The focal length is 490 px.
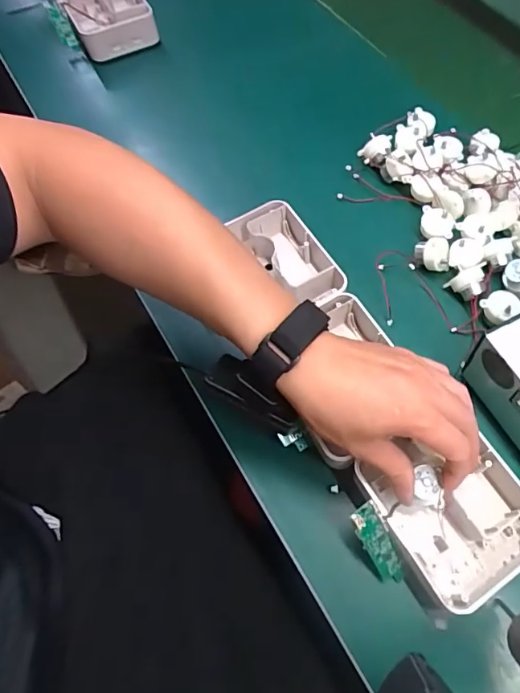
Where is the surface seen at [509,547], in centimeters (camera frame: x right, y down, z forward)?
(19.3, 15.3, 35.3)

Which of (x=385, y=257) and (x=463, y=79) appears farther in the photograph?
(x=463, y=79)

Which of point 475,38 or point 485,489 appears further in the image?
point 475,38

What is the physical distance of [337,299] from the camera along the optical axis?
42.8 cm

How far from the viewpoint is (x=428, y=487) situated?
337mm

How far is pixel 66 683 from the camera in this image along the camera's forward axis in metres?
0.434

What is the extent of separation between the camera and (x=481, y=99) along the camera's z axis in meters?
0.745

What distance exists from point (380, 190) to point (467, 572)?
0.389 metres

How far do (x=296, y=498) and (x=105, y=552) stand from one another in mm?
201

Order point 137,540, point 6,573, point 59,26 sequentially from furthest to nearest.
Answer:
point 59,26, point 137,540, point 6,573

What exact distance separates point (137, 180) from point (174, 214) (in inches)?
1.29

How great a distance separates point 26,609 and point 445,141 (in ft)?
1.908

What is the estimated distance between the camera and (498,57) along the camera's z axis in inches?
27.68

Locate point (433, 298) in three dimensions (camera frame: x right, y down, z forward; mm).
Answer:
(176, -49, 466)

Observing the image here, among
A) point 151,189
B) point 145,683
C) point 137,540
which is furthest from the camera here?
point 137,540

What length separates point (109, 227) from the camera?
0.332 metres

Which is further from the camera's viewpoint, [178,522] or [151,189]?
[178,522]

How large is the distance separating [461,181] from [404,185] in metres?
0.060

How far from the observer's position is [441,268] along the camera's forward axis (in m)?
0.459

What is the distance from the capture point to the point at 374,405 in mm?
297

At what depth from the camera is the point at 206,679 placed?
0.444 meters

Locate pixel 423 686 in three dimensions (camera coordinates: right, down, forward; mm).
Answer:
(83, 170, 239)

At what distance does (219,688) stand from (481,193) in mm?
526
